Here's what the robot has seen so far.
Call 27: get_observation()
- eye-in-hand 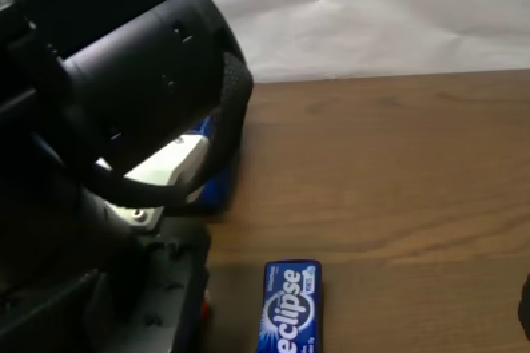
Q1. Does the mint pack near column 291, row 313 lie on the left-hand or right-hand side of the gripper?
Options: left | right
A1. left

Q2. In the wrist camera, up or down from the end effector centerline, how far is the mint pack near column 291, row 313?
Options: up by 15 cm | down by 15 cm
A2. down by 15 cm

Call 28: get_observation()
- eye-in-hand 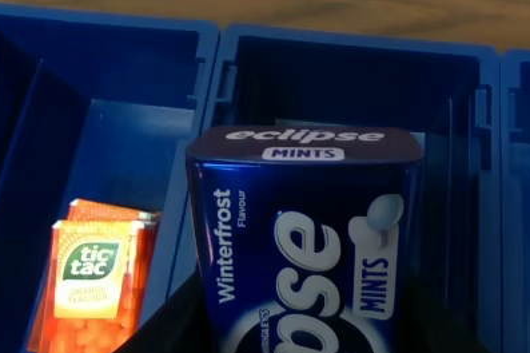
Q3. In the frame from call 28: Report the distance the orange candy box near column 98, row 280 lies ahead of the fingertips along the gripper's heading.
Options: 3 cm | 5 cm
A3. 5 cm

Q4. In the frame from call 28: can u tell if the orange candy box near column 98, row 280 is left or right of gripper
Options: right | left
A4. left

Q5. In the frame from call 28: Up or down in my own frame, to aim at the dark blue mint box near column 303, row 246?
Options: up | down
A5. up

